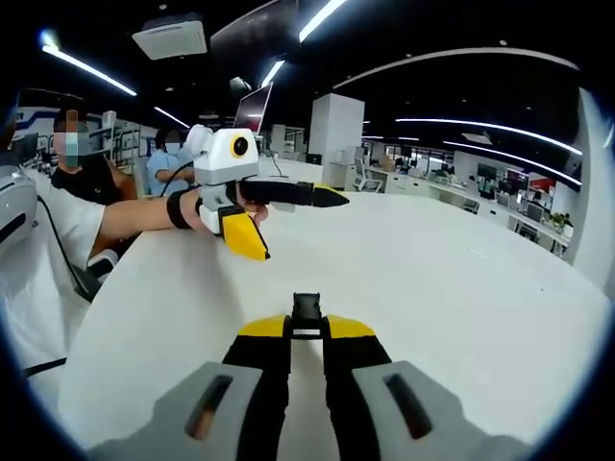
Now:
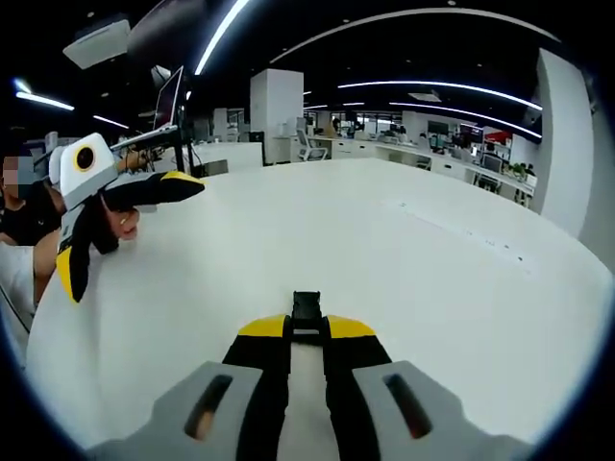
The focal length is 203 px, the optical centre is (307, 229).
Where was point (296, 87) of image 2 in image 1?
[356, 115]
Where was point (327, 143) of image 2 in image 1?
[382, 176]
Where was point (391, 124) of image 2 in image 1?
[442, 163]
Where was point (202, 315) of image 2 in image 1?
[342, 292]
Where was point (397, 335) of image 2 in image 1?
[468, 314]
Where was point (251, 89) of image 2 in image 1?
[313, 111]
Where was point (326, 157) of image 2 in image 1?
[380, 189]
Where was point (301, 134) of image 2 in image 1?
[358, 164]
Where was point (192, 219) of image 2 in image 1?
[298, 223]
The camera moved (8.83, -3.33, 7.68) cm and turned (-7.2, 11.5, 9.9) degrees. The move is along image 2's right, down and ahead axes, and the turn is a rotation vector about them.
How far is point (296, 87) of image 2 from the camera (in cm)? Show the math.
Match in image 1: (356, 115)
Lens distortion: too large to triangulate
Depth by eye ≈ 438.4 cm
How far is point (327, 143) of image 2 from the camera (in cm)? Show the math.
Match in image 1: (382, 176)
Lens distortion: too large to triangulate
Depth by eye ≈ 337.5 cm
